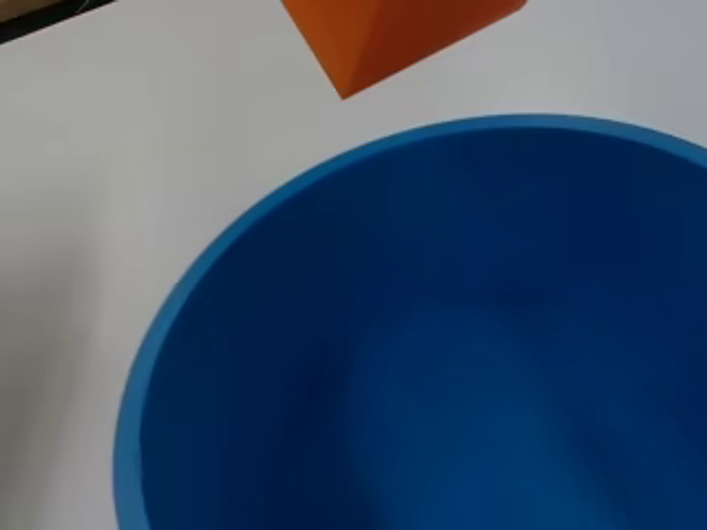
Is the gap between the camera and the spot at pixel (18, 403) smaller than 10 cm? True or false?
False
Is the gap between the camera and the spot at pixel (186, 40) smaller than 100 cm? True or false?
True
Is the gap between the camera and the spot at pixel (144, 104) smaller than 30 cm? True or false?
False
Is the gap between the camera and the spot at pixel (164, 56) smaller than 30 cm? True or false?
False
